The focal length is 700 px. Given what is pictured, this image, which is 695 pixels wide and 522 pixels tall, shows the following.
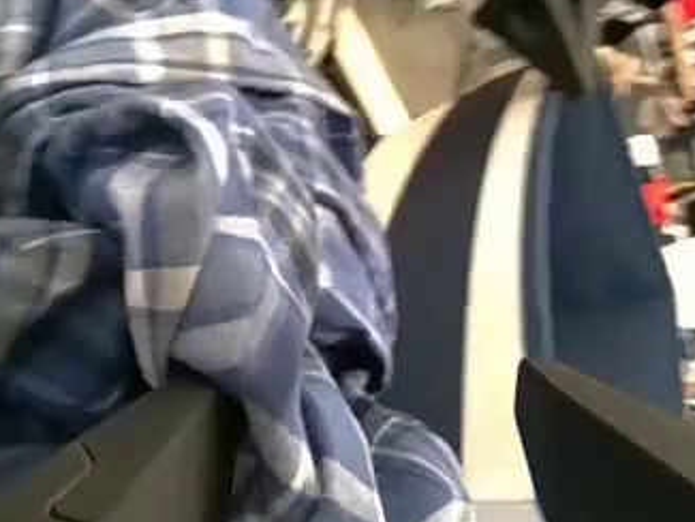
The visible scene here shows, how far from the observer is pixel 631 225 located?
1.895 feet

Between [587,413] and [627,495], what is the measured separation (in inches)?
0.43

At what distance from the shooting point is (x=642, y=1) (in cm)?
46.3

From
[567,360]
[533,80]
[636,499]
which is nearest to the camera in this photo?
[636,499]

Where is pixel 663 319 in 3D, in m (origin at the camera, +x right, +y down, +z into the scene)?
(0.272, 0.051, 0.615)

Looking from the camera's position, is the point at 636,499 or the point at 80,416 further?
the point at 80,416

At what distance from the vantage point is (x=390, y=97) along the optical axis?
80.5 cm

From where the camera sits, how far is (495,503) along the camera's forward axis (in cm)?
24.5

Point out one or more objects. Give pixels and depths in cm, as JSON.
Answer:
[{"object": "plaid", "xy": [261, 324], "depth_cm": 8.9}]

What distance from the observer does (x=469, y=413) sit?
26.8cm

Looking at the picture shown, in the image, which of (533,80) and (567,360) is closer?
(533,80)

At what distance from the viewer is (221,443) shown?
0.312 ft

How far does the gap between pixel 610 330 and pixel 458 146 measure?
0.964ft

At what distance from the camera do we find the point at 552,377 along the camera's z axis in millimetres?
97

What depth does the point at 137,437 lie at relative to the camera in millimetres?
75

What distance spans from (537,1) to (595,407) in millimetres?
362

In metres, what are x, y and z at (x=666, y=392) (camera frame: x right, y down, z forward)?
(0.253, 0.105, 0.567)

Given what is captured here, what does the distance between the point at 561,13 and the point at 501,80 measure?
0.066m
